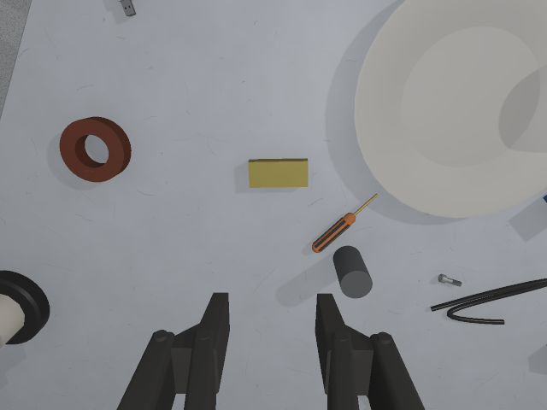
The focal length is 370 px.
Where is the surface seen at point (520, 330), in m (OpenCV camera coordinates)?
(0.292, 0.148, 0.435)

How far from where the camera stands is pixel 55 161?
1.233 ft

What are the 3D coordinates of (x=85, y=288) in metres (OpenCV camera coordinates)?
(-0.217, 0.096, 0.426)

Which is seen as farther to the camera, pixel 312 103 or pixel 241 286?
pixel 241 286

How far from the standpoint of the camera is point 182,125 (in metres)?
0.36

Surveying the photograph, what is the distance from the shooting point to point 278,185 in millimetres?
367

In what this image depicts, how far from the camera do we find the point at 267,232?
1.308 feet

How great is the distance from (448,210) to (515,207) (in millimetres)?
81

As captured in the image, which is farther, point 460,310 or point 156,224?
point 460,310

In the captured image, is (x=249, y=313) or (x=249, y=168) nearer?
(x=249, y=168)

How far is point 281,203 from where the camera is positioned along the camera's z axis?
38.7 centimetres

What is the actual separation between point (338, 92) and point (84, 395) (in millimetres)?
488

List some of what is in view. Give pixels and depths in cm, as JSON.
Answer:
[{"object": "bolt", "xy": [449, 280], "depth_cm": 40.6}, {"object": "screwdriver", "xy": [338, 229], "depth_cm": 38.3}, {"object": "plate", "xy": [457, 105], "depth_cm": 34.7}, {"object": "cylinder", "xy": [352, 272], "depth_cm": 35.2}, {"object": "block", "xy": [278, 172], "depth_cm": 36.2}]

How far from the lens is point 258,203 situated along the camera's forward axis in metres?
0.39

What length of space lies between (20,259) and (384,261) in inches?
15.97

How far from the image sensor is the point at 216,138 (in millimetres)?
365

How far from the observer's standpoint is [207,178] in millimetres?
379

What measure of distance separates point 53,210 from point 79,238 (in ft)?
0.13
